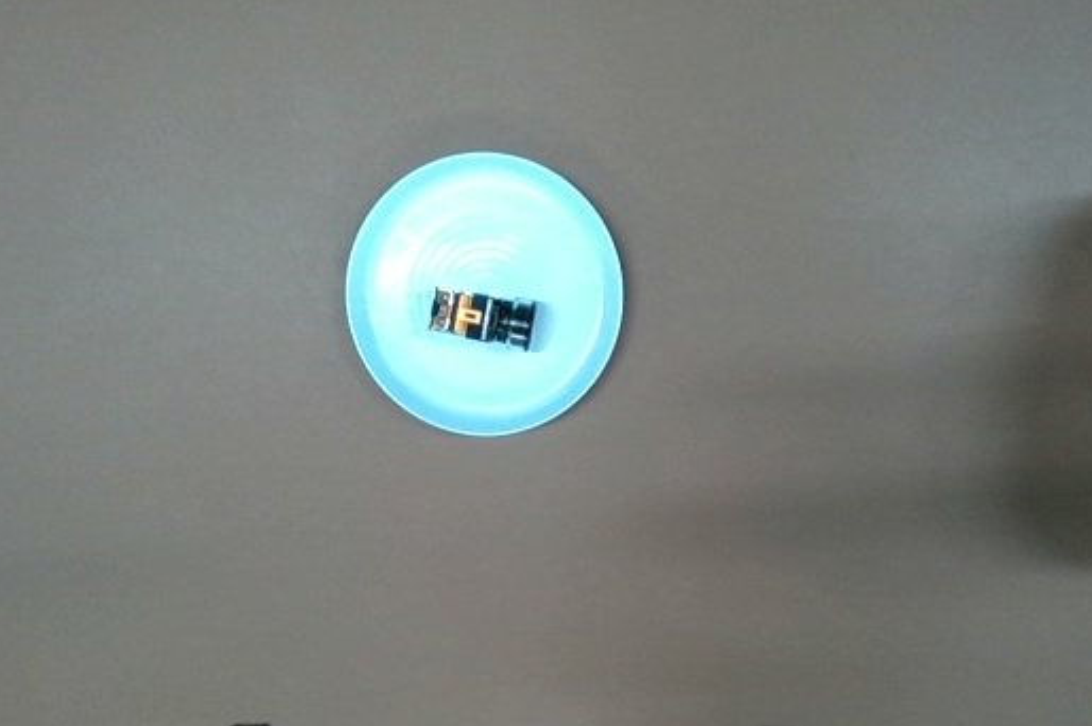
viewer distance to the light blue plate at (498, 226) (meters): 0.55
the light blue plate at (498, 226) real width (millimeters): 183
